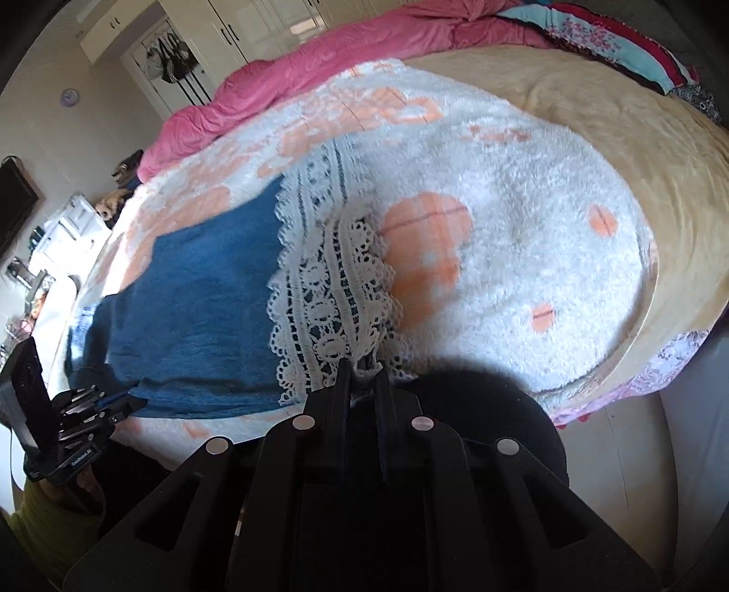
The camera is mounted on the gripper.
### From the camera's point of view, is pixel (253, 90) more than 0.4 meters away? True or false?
True

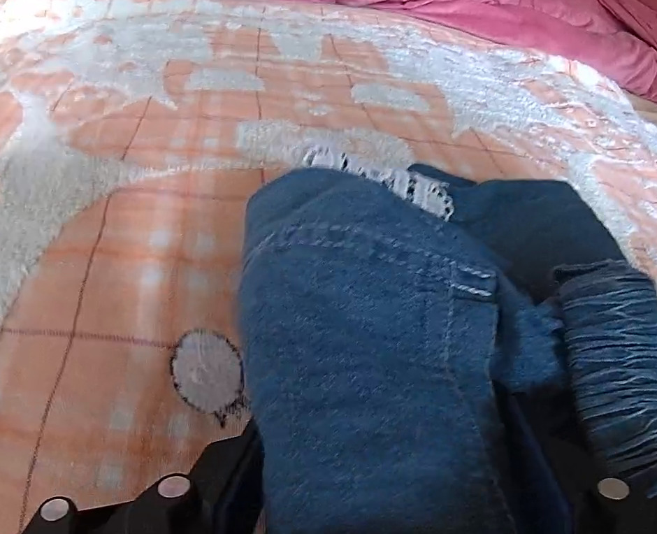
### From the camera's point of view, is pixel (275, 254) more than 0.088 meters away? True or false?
True

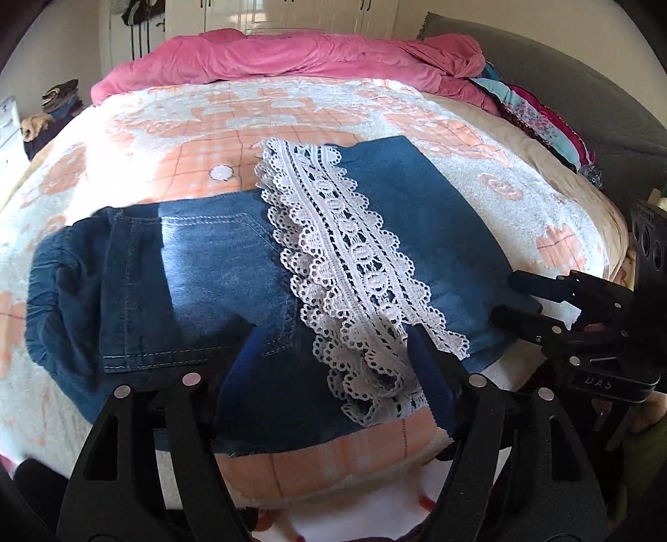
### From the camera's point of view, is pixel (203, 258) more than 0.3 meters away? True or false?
False

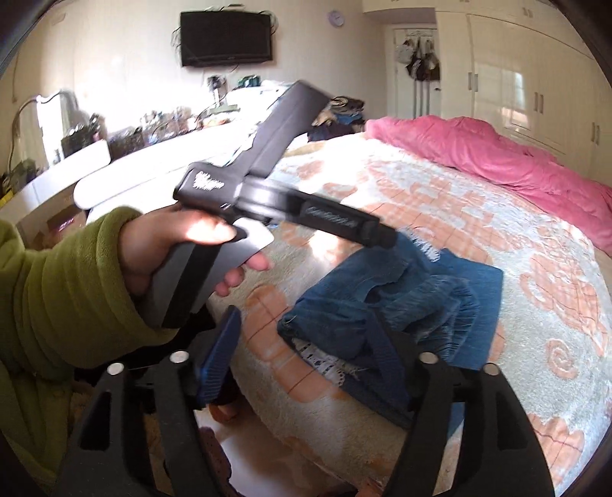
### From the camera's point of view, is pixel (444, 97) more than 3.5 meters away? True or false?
False

